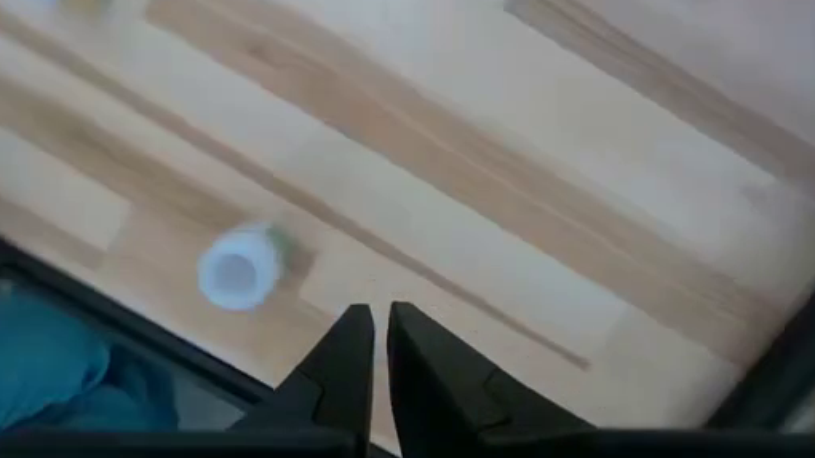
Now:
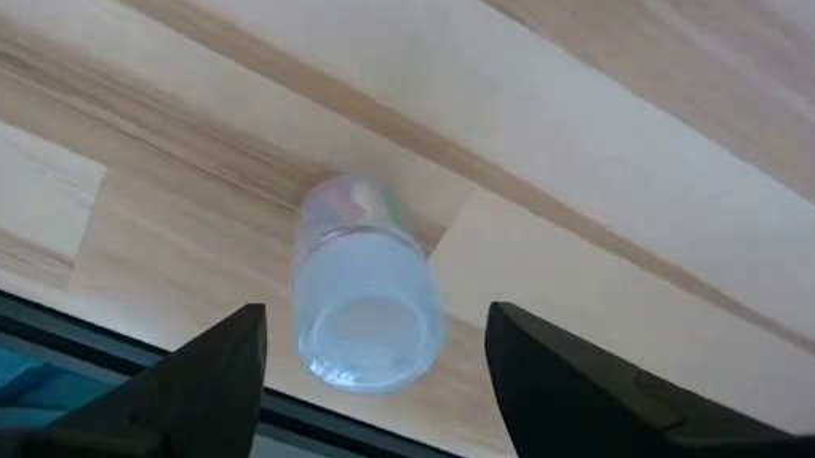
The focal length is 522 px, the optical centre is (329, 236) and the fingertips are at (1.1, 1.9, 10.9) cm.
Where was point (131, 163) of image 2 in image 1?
[146, 202]
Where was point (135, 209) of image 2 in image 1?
[143, 228]
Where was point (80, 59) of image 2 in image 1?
[129, 147]
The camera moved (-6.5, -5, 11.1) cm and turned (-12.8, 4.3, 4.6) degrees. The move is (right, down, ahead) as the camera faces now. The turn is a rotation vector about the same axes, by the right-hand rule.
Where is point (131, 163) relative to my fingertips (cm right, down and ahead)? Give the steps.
In image 1: (146, 202)
Lens distortion: small
With the camera's turn undone = (146, 202) rotated by (12.8, -4.3, -4.6) degrees = (85, 96)
Disparity in y = 96 - 163 = -67 px
Pixels from centre = 96 - 236 = -140 px
Depth = (focal length · move down - pixels from centre · move ahead) / disparity = (522 · (-5) - (-140) · 11.1) / (-67) = (-2610 - (-1554)) / (-67) = -1056 / (-67) = 15.8 cm
Right of the camera = (x - centre x) · depth / focal length = (131 - 329) · 15.8 / 522 = -6.0 cm
Down from the camera = (y - centre y) · depth / focal length = (163 - 236) · 15.8 / 522 = -2.2 cm
From the fingertips = (right, down, depth) - fingertips = (-6.0, -2.2, 15.8) - (1.1, 1.9, 10.9) = (-7.1, -4.1, 4.9) cm
Would the fingertips close on that exact spot? no
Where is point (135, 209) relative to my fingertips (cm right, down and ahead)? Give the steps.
In image 1: (143, 228)
Lens distortion: small
With the camera's turn undone = (143, 228) rotated by (12.8, -4.3, -4.6) degrees = (87, 125)
Disparity in y = 125 - 209 = -84 px
Pixels from centre = 125 - 236 = -111 px
Depth = (focal length · move down - pixels from centre · move ahead) / disparity = (522 · (-5) - (-111) · 11.1) / (-84) = (-2610 - (-1232.1)) / (-84) = -1377.9 / (-84) = 16.4 cm
Right of the camera = (x - centre x) · depth / focal length = (135 - 329) · 16.4 / 522 = -6.1 cm
Down from the camera = (y - centre y) · depth / focal length = (209 - 236) · 16.4 / 522 = -0.8 cm
From the fingertips = (right, down, depth) - fingertips = (-6.1, -0.8, 16.4) - (1.1, 1.9, 10.9) = (-7.2, -2.7, 5.5) cm
Would the fingertips close on that exact spot? no
